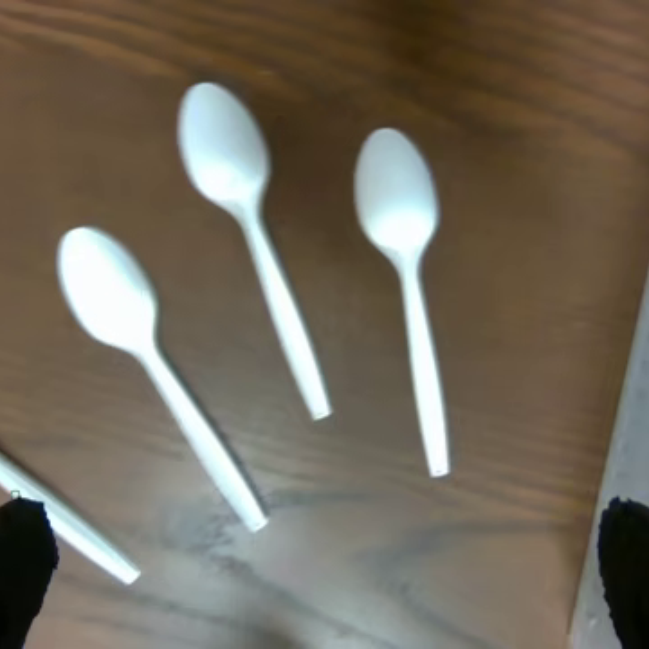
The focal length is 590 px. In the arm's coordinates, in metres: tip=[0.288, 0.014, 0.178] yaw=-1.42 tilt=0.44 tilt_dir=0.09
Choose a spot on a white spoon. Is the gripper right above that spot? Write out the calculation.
White spoon: at (395, 199)
Where the gripper would land: (304, 387)
Gap right in the picture ~ 0.042 m
Gap up in the picture ~ 0.090 m
Picture right, in the arm's axes = (cos(yaw), sin(yaw)) = (cos(-1.42), sin(-1.42)) = (0.150, -0.989)
Picture up, in the arm's axes = (-sin(yaw), cos(yaw)) = (0.989, 0.150)
Move = gap right * picture right + gap up * picture up = 0.042 * (0.150, -0.989) + 0.090 * (0.989, 0.150) = (0.095, -0.028) m
New position = tip + move = (0.288, 0.014) + (0.095, -0.028) = (0.383, -0.014) m
Distance to move = sqrt(0.095**2 + (-0.028)**2) = 0.099 m
Lined up (within 0.02 m)? 0.099 >= 0.02, so no
